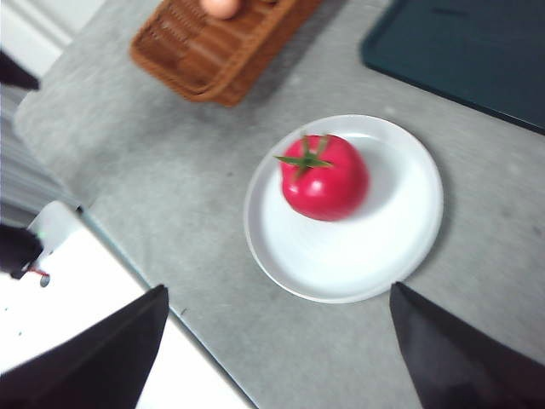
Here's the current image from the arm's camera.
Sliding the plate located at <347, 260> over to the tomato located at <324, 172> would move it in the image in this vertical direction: up.
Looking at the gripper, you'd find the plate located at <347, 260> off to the right in this shot.
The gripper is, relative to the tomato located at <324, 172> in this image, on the left.
